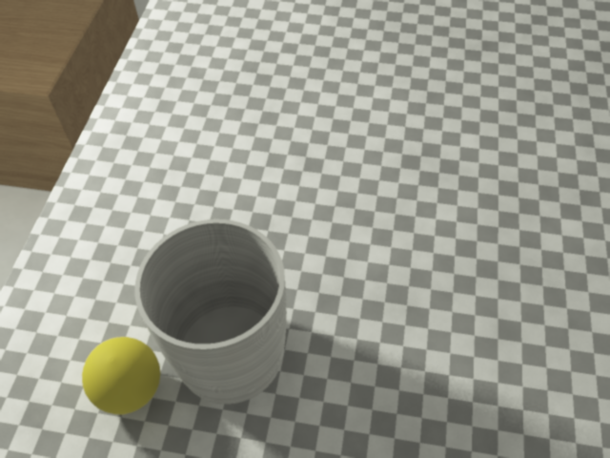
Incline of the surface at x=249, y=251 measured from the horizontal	89°
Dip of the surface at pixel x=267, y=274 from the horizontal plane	88°
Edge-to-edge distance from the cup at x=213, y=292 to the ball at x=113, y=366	0.3in
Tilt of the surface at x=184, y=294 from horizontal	86°
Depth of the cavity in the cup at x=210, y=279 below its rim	4.4in
